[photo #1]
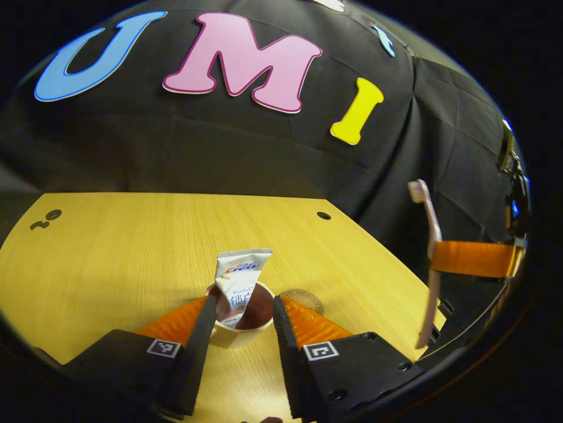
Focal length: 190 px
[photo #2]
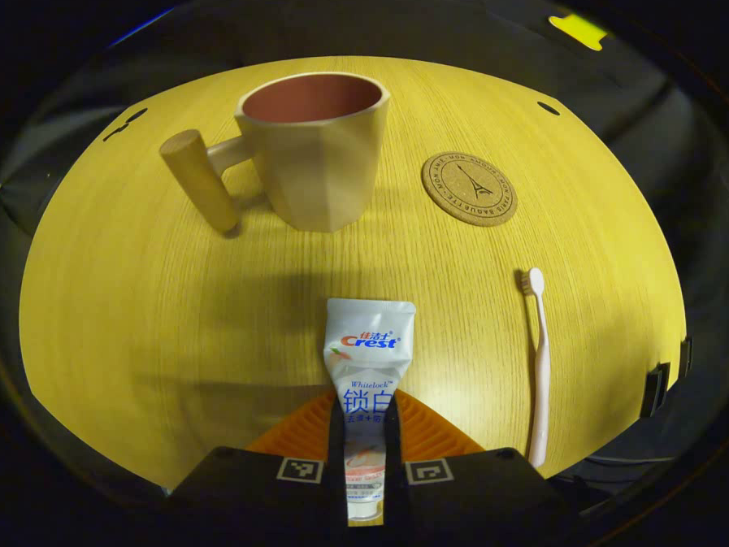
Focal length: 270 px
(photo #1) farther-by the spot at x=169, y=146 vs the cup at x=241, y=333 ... 22 centimetres
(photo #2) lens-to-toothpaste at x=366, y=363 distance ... 13 centimetres
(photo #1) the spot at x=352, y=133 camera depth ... 58 centimetres
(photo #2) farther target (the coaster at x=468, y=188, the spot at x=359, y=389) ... the coaster at x=468, y=188
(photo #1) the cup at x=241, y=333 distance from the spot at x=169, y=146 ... 44 centimetres
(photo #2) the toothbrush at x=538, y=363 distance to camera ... 14 centimetres
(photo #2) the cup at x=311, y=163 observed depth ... 11 centimetres
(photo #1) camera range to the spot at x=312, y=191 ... 71 centimetres
